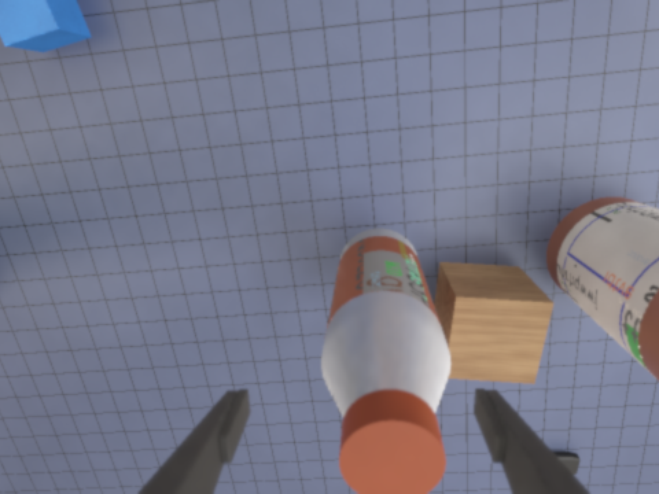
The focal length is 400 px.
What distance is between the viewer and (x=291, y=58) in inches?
8.57

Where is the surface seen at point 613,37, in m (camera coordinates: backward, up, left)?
(-0.199, 0.108, -0.147)

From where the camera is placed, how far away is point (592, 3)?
7.69 inches

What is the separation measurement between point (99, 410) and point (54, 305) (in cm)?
8.8

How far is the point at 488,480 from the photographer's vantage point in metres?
0.301

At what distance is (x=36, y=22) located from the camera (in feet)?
0.657

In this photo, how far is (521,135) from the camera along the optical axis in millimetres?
219

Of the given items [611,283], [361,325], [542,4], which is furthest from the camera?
[542,4]

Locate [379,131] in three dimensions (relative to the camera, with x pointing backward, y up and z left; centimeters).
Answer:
(-22.6, 6.5, -2.9)

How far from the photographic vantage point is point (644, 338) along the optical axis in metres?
0.152

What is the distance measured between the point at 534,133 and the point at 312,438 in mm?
256

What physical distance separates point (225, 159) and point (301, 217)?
5.5cm

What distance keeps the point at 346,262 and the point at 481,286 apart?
7.4cm

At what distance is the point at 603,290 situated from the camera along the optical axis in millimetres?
180

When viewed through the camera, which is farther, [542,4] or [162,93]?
[162,93]

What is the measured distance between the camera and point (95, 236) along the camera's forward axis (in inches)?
10.36
